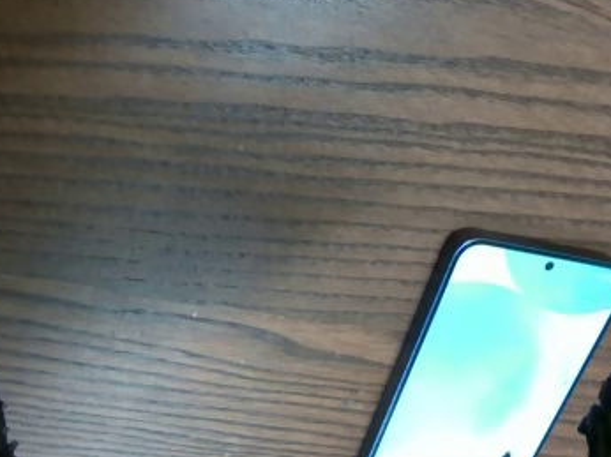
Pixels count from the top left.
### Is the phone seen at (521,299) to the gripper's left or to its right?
Right

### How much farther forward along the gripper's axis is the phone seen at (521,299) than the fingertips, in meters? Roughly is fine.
0.10 m

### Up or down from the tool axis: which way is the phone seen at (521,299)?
Down

